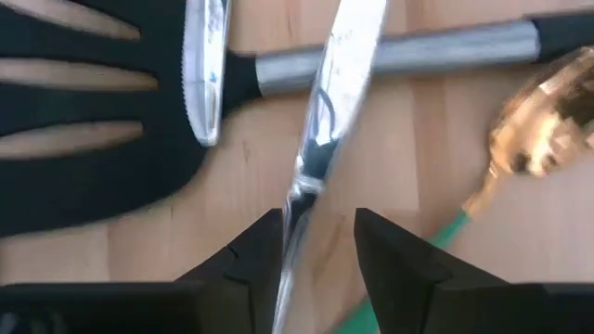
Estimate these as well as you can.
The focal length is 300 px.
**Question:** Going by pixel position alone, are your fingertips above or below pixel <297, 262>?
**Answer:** Above

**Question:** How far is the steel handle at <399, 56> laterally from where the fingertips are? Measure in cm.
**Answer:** 3 centimeters right

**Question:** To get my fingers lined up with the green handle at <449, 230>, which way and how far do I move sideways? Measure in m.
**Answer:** 0.05 meters right

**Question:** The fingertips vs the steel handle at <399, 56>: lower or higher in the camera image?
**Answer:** Lower

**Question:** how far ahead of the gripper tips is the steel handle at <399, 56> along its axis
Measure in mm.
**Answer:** Around 29 millimeters

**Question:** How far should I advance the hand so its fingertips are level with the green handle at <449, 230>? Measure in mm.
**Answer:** Around 12 millimeters

